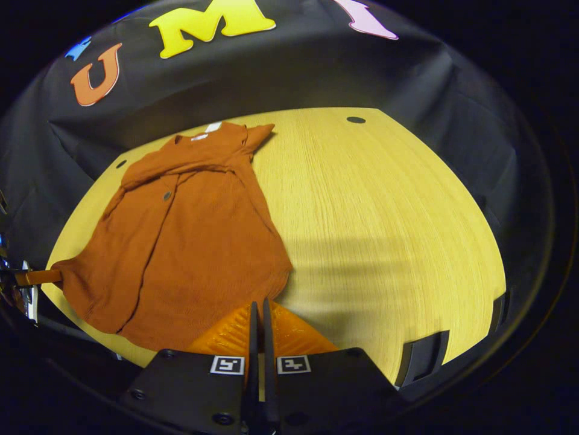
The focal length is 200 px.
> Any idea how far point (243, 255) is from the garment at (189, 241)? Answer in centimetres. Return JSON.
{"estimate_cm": 8.6}
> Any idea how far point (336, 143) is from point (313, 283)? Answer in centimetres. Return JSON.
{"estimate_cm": 33.0}
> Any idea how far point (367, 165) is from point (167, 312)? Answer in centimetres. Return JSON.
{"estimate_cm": 40.1}
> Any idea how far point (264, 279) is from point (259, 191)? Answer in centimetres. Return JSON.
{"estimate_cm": 15.6}
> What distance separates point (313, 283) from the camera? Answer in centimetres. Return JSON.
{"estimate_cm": 19.6}
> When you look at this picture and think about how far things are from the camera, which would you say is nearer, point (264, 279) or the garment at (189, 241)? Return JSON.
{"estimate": "point (264, 279)"}
